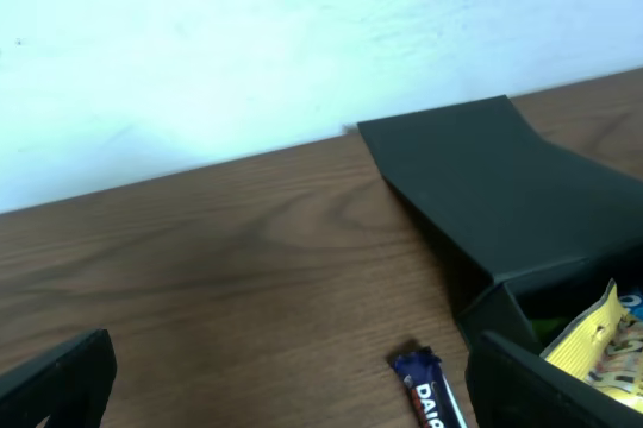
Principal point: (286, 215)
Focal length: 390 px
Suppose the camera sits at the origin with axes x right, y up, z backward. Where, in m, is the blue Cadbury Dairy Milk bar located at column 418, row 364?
(0.099, -0.114, -0.294)
